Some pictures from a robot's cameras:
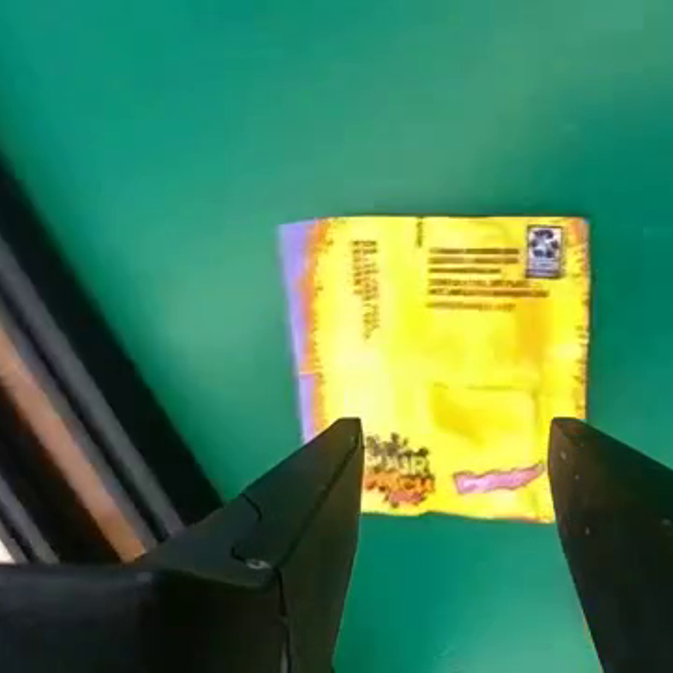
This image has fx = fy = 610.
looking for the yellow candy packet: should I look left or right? right
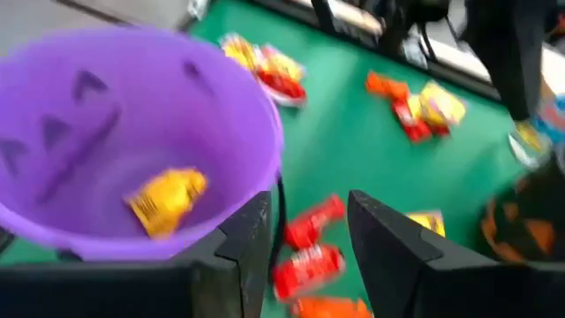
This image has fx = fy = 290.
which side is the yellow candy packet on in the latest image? left
